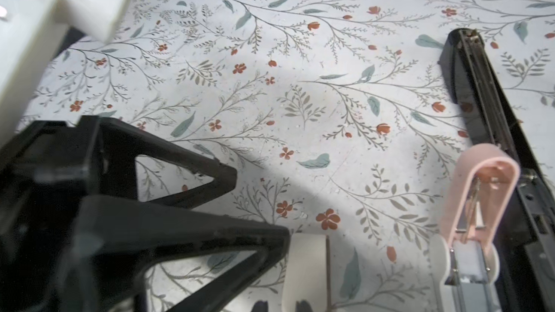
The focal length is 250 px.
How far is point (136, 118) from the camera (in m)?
0.28
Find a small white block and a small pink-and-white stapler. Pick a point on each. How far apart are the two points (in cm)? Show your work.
Small white block: at (307, 271), depth ≈ 14.4 cm
Small pink-and-white stapler: at (472, 264), depth ≈ 14.6 cm
Difference across the image ≈ 9.7 cm
Depth difference = 14.6 - 14.4 = 0.2 cm
Distance = √(difference across the image² + depth difference²) = √(9.7² + 0.2²) = 9.7 cm
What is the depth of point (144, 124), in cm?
27.7
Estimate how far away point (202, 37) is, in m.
0.34
